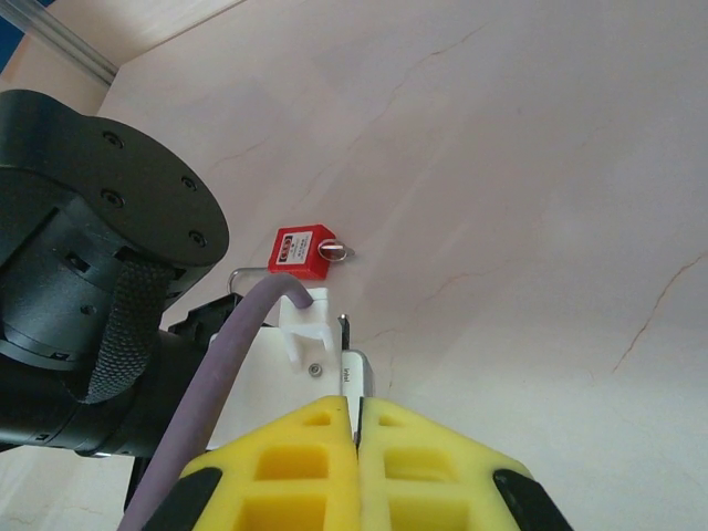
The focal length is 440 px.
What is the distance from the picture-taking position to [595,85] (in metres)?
0.279

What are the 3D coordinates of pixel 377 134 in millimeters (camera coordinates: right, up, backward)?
(22, 111, -367)

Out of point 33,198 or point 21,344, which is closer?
point 33,198

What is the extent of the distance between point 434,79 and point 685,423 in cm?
29.1

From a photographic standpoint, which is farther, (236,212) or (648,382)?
(236,212)

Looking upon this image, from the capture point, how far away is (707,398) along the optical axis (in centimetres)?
19.1

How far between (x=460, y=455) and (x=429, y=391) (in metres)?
0.197

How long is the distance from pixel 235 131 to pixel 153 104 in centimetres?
24.4

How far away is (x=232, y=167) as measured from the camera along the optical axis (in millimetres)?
464

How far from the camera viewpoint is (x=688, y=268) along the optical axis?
0.213 metres

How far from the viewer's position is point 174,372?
0.188m

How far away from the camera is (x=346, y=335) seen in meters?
0.191

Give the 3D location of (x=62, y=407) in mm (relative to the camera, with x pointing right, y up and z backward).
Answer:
(-103, -51, -153)

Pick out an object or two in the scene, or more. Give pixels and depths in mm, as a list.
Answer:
- thin key (333, 251): 324 mm

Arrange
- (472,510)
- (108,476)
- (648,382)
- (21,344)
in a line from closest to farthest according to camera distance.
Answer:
(472,510) < (21,344) < (648,382) < (108,476)

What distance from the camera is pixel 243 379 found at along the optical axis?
0.606ft

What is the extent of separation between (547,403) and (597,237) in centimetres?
9.6

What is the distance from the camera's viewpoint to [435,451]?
7.1 centimetres
